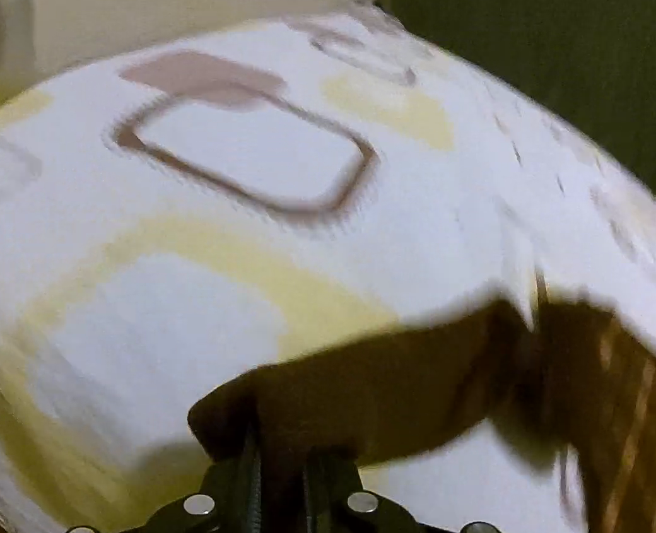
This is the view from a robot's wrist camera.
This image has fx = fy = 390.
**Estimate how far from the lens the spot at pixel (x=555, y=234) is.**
It's 17.9 in away.

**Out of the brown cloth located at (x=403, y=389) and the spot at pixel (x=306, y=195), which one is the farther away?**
The spot at pixel (x=306, y=195), by depth.

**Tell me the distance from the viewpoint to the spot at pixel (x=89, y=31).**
14.8 in, roughly.

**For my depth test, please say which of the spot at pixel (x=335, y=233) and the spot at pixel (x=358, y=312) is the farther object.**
My answer is the spot at pixel (x=335, y=233).

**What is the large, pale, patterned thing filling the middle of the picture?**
A patterned sheet or cover

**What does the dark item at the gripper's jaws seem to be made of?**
Fabric

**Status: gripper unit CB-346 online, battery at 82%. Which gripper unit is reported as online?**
CB-346

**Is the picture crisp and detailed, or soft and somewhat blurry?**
Soft and somewhat blurry

